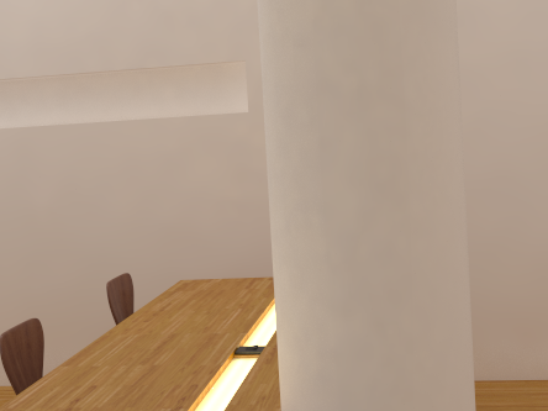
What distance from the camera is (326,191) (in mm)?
2267

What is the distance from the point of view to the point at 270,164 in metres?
2.39

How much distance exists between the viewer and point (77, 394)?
296 centimetres

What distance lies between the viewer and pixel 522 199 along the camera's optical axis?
17.7 feet

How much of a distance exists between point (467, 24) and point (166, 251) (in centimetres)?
187

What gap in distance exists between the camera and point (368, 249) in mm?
2256

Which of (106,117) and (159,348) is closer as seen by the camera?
(159,348)

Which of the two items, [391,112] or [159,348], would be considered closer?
[391,112]

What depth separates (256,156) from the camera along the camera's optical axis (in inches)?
218

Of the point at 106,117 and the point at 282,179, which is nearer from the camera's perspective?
the point at 282,179

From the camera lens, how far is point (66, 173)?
566 centimetres

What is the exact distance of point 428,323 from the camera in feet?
7.51

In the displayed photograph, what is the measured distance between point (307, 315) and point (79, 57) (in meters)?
3.59

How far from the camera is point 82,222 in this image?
5669mm

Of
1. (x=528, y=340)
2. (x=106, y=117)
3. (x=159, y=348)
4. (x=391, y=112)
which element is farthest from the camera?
(x=106, y=117)

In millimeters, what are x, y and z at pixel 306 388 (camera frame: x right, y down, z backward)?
(68, 388, -2344)

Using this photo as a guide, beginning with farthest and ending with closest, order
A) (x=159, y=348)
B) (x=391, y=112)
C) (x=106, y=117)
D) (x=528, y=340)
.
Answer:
(x=106, y=117) → (x=528, y=340) → (x=159, y=348) → (x=391, y=112)

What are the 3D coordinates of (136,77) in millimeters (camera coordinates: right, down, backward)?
(-734, -685, -5793)

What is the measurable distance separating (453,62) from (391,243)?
0.41 metres

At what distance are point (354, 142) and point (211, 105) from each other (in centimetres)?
357

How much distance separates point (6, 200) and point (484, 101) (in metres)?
2.49

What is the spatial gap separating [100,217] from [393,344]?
3.58 m

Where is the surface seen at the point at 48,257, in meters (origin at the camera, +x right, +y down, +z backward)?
(-1.19, 0.27, -5.71)
